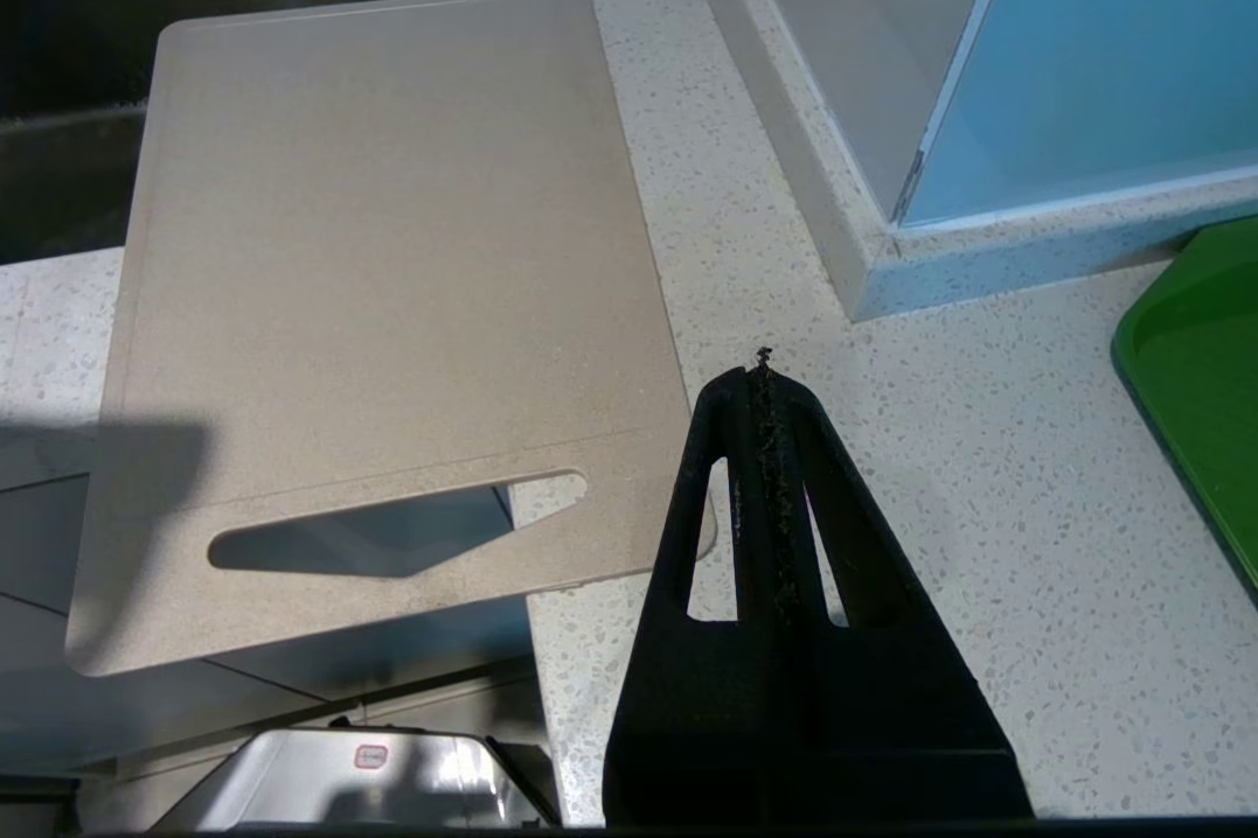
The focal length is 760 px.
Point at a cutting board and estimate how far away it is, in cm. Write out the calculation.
Position in the image: (389, 290)
Edges: (109, 355), (651, 250)
Size in the image = √((651 - 109)² + (355 - 250)²) = 552 px
Physical size ≈ 23.9 cm
Distance = focal length × physical size / size in the image = 760 × 23.9 / 552 = 32.9 cm
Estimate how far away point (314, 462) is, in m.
0.305
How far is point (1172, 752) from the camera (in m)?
0.271
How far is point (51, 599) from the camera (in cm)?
50.2
